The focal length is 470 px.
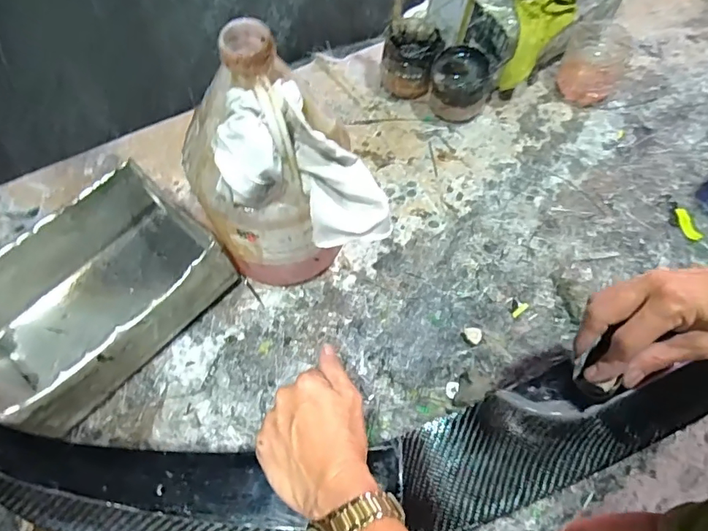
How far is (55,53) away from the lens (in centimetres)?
107.6

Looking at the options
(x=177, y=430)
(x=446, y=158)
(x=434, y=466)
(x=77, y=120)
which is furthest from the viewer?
(x=77, y=120)

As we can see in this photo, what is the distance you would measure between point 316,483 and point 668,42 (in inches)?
32.81

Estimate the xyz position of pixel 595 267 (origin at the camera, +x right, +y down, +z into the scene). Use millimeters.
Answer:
(295, 3, 570)

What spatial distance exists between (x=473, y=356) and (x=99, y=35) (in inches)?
45.09

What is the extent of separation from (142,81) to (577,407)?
1.24 meters

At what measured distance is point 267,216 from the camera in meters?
0.41

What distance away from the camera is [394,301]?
0.56 m

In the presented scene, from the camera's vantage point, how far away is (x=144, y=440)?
0.49m

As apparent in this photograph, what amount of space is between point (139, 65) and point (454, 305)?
1067 millimetres

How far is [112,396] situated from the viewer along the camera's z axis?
50.3 centimetres

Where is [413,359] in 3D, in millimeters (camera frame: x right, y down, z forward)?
(67, 105, 519)

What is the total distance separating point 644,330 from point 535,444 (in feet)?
0.43

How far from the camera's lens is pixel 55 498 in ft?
1.20

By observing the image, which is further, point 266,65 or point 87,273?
point 87,273

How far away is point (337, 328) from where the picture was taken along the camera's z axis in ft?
1.79

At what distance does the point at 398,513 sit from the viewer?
0.30 meters

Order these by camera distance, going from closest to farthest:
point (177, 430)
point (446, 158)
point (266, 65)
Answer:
point (266, 65)
point (177, 430)
point (446, 158)

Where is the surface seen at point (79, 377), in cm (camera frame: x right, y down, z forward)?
(-25.2, 10.3, 42.9)

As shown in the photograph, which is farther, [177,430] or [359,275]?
[359,275]

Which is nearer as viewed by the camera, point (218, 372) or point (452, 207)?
point (218, 372)

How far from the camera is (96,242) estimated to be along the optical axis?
1.827 ft

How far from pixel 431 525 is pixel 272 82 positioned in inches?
14.46
